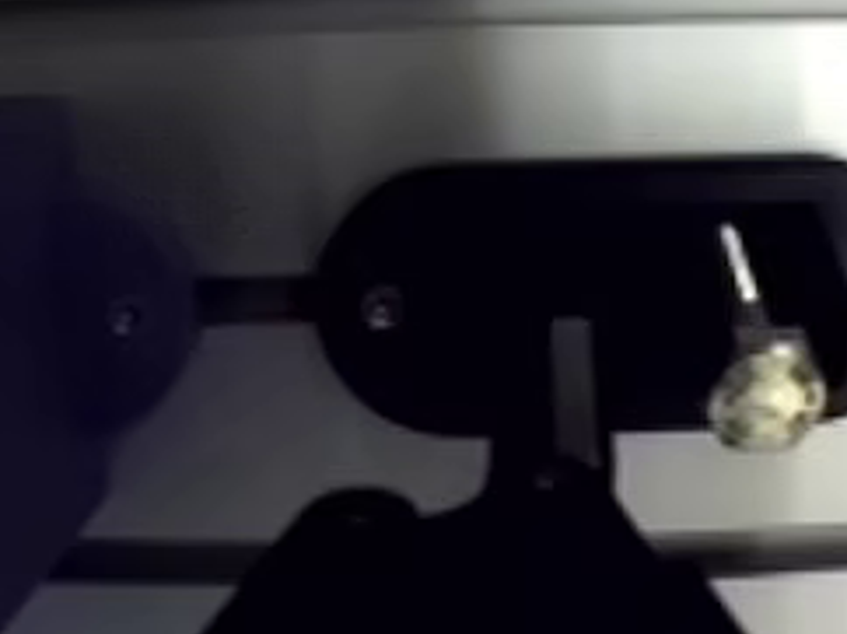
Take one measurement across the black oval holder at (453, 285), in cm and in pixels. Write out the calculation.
Physical size ≈ 4.5 cm
Opposite edges: (620, 159), (629, 429)
Size in the image = √((629 - 620)² + (429 - 159)²) = 270 px
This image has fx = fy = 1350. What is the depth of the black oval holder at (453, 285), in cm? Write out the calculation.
Distance from the camera = focal length · physical size / size in the image = 1350 · 4.5 / 270 = 22.5 cm
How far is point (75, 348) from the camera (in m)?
0.218
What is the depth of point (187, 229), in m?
0.227
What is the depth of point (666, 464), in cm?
23.5
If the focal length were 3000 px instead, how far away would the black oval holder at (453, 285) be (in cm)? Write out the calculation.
Distance from the camera = focal length · physical size / size in the image = 3000 · 4.5 / 270 = 50.0 cm
